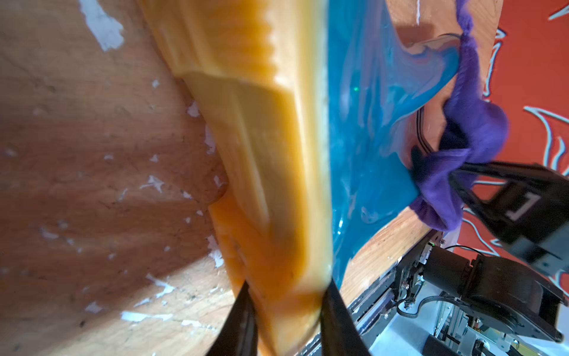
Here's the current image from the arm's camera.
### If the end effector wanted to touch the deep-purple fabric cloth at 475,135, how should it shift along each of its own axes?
Right 17.2 cm; up 3.4 cm; forward 11.5 cm.

